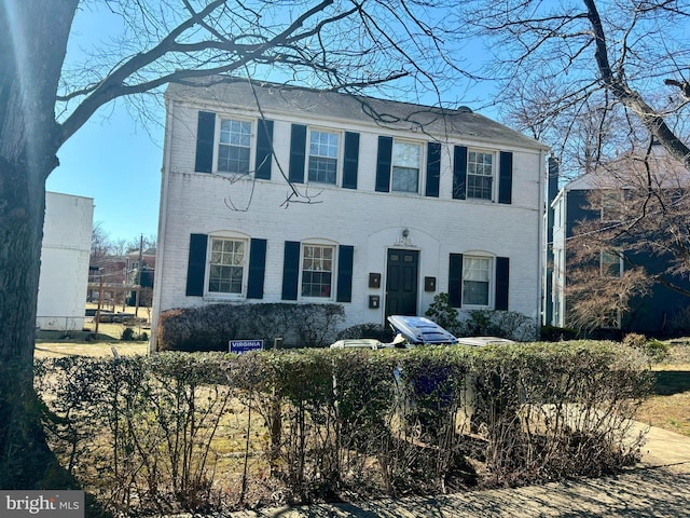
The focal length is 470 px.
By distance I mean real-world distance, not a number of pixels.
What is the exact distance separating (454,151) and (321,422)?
11.7 meters

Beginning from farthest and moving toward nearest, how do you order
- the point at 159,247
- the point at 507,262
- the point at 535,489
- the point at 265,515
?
the point at 507,262, the point at 159,247, the point at 535,489, the point at 265,515

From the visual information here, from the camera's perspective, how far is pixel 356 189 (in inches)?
527

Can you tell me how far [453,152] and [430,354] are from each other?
10.8m

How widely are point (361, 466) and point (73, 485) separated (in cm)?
220

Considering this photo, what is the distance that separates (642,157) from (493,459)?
6444mm

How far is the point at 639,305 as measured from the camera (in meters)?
18.3

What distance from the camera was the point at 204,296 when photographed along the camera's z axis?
12109 millimetres

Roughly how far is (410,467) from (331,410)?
0.97m

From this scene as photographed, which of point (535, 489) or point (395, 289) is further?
point (395, 289)

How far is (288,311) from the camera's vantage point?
12227 millimetres

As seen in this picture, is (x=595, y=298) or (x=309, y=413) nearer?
(x=309, y=413)

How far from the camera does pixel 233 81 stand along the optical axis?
266 inches

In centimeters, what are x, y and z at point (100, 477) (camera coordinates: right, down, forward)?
(-180, 161, 349)

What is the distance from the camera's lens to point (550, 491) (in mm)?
4215

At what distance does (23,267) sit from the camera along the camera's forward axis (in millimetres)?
4156

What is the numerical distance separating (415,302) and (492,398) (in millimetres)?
9321

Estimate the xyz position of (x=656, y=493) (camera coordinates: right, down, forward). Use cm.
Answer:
(279, 211, 426)

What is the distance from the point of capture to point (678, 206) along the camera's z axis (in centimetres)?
1198

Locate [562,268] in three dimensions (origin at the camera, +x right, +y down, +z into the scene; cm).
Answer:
(864, 36, 1886)

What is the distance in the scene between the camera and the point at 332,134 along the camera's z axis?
13453 mm

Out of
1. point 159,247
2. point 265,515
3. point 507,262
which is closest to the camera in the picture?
point 265,515

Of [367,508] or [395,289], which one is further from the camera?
[395,289]
